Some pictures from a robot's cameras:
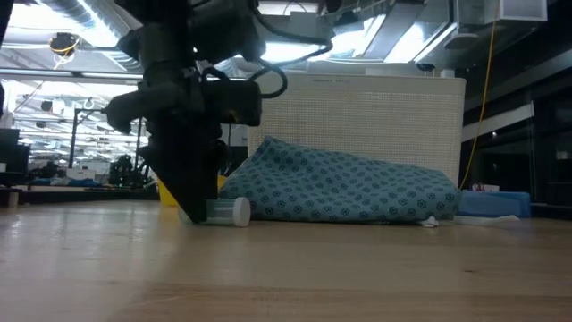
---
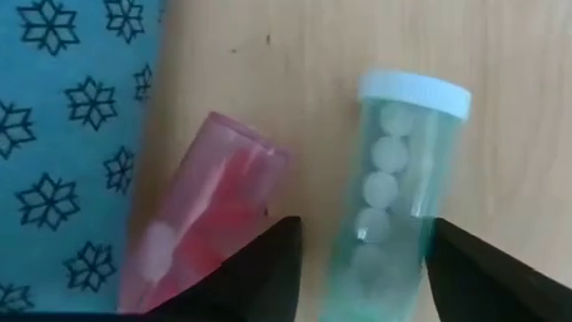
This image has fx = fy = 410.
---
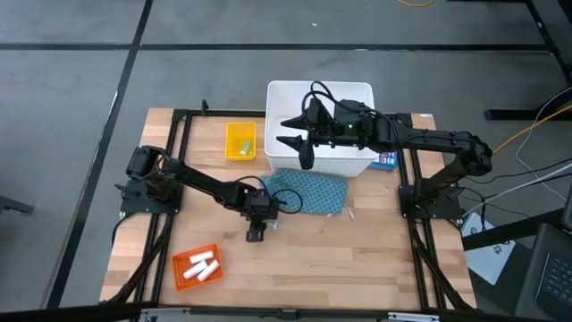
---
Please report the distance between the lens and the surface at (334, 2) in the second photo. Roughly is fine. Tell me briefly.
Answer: Roughly 12 cm from the viewpoint.
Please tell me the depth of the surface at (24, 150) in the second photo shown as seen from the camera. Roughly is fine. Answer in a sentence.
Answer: I'd estimate 8 cm.
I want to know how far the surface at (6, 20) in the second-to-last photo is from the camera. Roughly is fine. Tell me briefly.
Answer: Maybe 7 cm.
